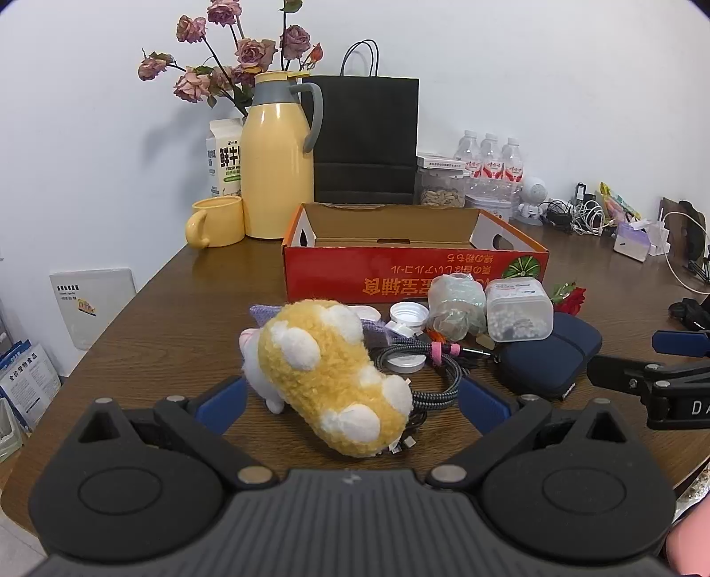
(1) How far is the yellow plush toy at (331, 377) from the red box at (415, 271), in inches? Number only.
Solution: 9
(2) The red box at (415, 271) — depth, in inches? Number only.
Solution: 14
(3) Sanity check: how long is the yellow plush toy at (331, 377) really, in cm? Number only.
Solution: 10
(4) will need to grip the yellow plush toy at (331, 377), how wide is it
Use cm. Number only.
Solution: 5
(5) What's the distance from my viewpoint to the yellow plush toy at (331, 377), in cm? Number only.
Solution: 17
